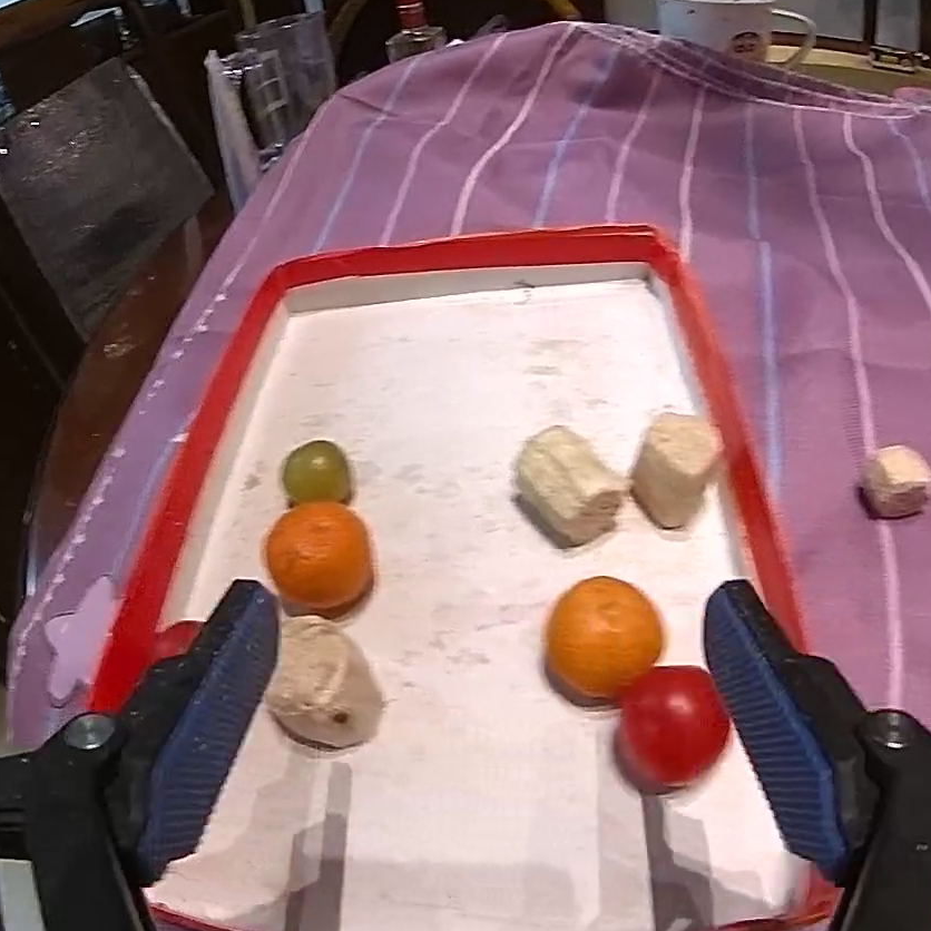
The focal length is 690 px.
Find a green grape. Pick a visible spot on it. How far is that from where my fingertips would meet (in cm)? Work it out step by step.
Where the fingertips would meet: at (490, 585), depth: about 13.1 cm
Green grape: at (315, 469), depth: about 24.1 cm
Forward = object depth - fingertip depth = 24.1 - 13.1 = 11.0 cm
Right of the fingertips: about -6.3 cm
Down from the fingertips: about -1.2 cm
Straight-line distance = sqrt(forward^2 + right^2 + down^2) = sqrt(11.0^2 + (-6.3)^2 + (-1.2)^2) = 12.7 cm
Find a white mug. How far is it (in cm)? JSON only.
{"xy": [725, 21], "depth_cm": 45.4}
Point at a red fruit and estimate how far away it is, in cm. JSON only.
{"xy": [672, 725], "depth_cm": 15.0}
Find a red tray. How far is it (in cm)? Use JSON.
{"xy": [463, 250], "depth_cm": 33.4}
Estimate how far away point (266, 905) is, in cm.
14.5
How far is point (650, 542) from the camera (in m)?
0.22
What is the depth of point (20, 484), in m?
1.00
